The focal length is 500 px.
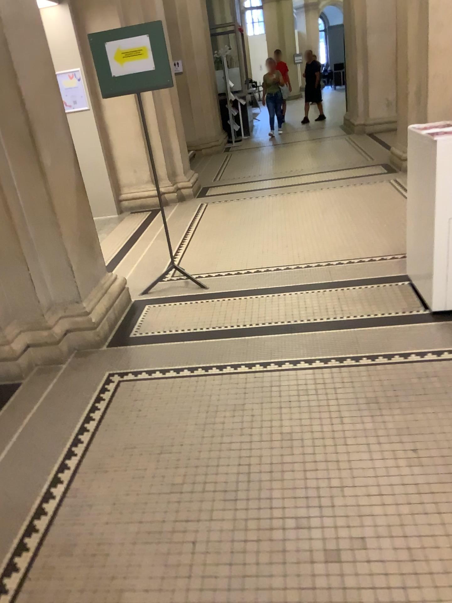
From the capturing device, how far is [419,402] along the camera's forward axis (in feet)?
7.15

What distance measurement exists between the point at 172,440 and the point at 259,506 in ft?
1.84

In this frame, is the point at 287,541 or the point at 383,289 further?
the point at 383,289

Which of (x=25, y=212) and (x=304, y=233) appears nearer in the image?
(x=25, y=212)

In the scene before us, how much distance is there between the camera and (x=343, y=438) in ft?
6.74

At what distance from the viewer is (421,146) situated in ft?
9.28

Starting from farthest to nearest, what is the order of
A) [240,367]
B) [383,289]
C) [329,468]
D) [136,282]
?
[136,282] > [383,289] > [240,367] > [329,468]

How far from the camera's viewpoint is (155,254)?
15.4 ft

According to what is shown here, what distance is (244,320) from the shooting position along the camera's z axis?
317cm

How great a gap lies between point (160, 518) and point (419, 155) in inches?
92.6

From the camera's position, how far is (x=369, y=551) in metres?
1.57

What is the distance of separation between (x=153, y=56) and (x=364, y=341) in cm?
229

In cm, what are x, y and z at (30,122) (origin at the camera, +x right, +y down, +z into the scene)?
(-108, -96, 279)

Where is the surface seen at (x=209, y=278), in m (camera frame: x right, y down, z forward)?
(-0.12, -0.13, 3.93)

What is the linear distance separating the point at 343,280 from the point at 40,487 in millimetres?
2331

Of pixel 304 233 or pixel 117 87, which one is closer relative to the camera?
pixel 117 87

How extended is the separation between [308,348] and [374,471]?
931 mm

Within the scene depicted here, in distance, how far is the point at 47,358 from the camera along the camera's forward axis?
2.95 m

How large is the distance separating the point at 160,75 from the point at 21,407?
227cm

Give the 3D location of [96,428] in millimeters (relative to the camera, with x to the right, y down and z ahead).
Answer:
(-612, 637, 2379)

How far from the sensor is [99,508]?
1913 mm

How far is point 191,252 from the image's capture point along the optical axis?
14.9ft

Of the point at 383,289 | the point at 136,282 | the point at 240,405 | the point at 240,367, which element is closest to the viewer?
the point at 240,405
